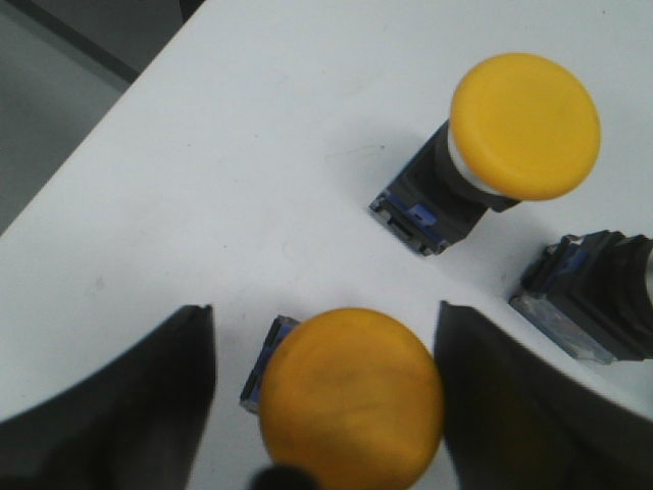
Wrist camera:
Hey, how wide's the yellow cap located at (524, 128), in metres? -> 0.04 metres
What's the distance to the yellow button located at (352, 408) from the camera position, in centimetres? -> 10 centimetres
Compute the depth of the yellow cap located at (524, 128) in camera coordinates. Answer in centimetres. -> 12 centimetres
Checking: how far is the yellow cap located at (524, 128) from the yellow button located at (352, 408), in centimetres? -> 7 centimetres
